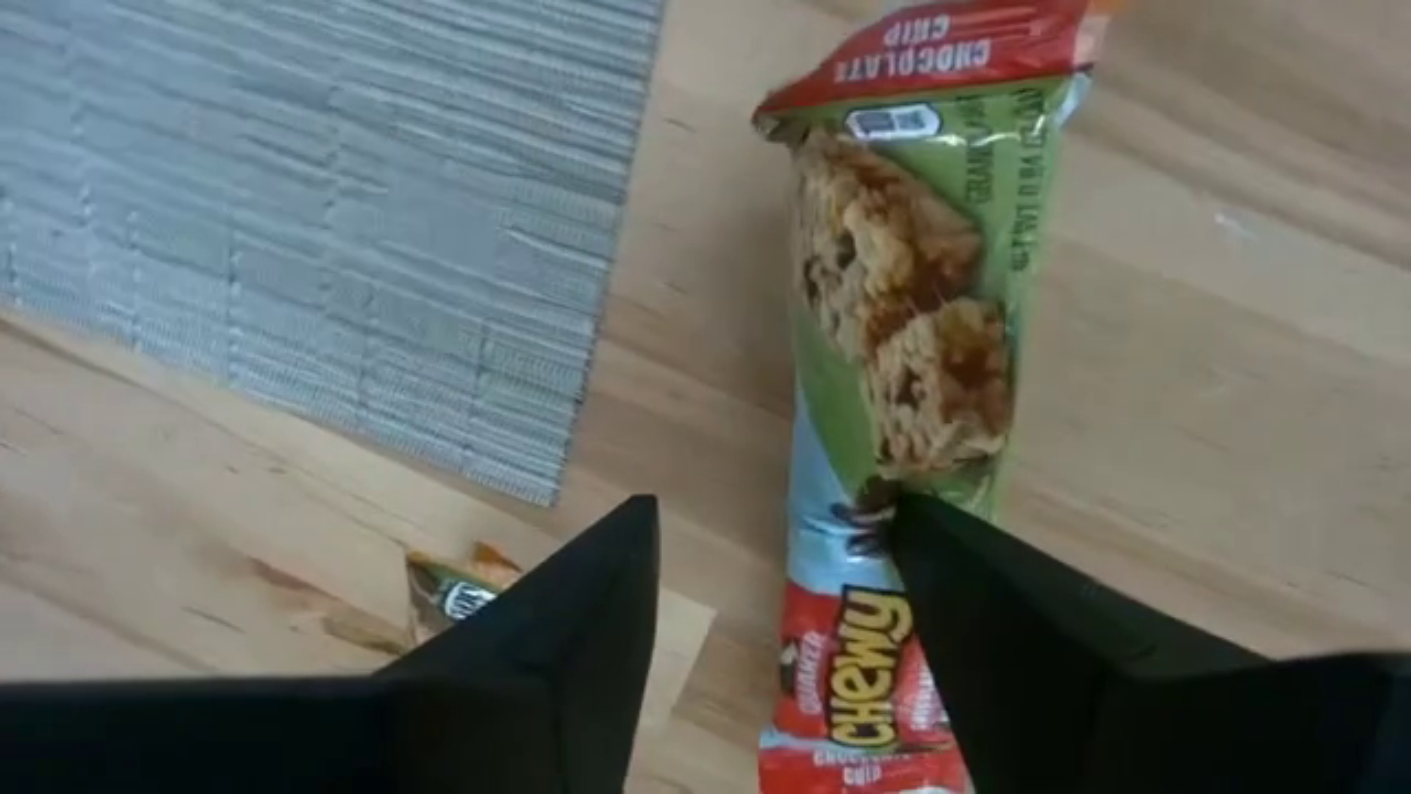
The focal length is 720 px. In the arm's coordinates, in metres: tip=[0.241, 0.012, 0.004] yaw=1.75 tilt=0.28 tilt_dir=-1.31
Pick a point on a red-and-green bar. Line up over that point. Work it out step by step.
Red-and-green bar: pixel (916, 398)
Where the gripper would land: (791, 513)
Error right in the image ≈ 0.017 m
Error up in the image ≈ 0.023 m
Image right, in the arm's axes = (cos(yaw), sin(yaw)) = (cos(1.75), sin(1.75)) = (-0.178, 0.984)
Image up, in the arm's axes = (-sin(yaw), cos(yaw)) = (-0.984, -0.178)
Move = error right × image right + error up × image up = 0.017 × (-0.178, 0.984) + 0.023 × (-0.984, -0.178) = (-0.026, 0.013) m
New position = tip + move = (0.241, 0.012) + (-0.026, 0.013) = (0.215, 0.025) m
Distance to move = √((-0.026)² + 0.013²) = 0.029 m
Lined up to begin with (within 0.02 m)? 0.029 ≥ 0.02, so no
